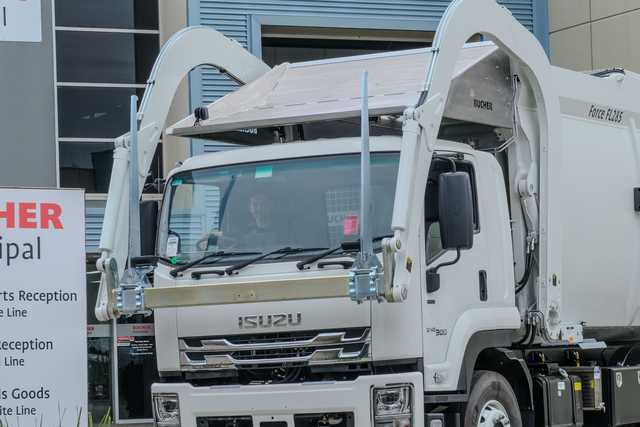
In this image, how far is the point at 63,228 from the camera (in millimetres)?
7490

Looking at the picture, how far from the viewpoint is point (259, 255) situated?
9.96 meters

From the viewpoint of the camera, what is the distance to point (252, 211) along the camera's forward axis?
10165mm

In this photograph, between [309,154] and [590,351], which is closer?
[309,154]

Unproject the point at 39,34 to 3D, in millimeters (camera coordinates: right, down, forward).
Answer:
(-2322, -1482, 10902)

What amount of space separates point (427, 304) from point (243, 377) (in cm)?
155

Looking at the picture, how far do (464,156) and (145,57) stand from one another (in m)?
14.6

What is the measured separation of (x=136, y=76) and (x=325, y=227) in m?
14.7

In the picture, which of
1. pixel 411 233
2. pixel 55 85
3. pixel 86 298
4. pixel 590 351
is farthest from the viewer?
pixel 55 85

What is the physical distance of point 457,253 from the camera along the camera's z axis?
33.0ft

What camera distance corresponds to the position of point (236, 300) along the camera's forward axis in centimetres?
972

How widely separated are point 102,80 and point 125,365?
203 inches

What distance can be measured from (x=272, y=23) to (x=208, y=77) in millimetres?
1821

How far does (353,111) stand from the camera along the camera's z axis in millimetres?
10284

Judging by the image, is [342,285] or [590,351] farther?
[590,351]

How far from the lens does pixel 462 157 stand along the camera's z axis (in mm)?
10319

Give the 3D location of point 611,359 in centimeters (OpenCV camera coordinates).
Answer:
(296, 148, 1311)

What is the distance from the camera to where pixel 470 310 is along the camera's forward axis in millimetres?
10264

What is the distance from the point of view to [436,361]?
32.5 ft

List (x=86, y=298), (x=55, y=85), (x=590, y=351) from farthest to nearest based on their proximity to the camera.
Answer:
(x=55, y=85) → (x=590, y=351) → (x=86, y=298)

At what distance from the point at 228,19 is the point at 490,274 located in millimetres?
14015

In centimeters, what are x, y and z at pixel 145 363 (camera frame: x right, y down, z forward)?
(-316, 271, 2362)

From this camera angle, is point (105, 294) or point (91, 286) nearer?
point (105, 294)
